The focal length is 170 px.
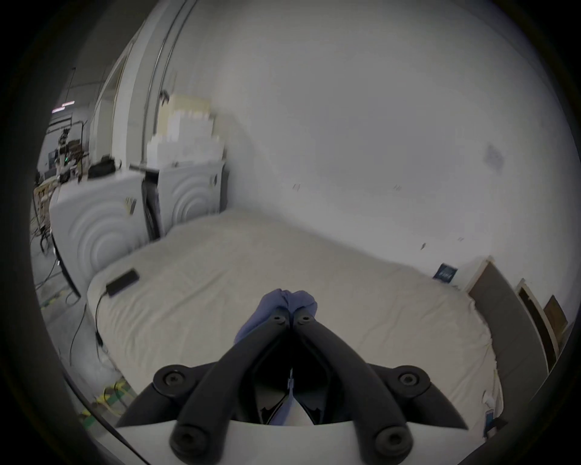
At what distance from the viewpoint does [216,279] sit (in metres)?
0.620

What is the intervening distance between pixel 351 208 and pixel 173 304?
3.492 feet

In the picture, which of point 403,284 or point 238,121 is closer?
point 403,284

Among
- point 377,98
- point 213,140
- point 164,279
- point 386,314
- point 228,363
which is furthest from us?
point 213,140

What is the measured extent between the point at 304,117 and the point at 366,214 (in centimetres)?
74.4

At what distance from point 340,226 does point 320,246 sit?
23.0 cm

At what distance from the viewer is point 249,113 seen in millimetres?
1062

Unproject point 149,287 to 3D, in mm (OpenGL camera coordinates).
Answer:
(-537, -205, -486)

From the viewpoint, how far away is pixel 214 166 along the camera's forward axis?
1.101 meters

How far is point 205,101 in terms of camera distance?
36.85 inches

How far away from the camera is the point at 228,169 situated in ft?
4.282

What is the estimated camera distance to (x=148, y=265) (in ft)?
1.866

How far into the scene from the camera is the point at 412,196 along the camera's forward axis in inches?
34.18

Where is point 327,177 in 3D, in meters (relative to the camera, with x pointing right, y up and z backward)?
(0.233, 0.353, -1.043)

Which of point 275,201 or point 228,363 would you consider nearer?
point 228,363

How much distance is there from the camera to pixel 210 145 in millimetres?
1032

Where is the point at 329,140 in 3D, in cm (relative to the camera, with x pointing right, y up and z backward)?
(23.6, 57.6, -94.9)

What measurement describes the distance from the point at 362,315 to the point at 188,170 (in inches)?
47.51

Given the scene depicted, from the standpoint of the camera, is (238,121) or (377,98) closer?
(377,98)

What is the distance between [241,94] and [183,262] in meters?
1.269

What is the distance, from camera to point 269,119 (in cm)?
103.1

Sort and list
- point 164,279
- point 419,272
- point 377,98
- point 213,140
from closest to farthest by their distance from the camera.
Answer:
point 164,279 < point 377,98 < point 419,272 < point 213,140

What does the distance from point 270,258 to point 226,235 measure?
294 mm
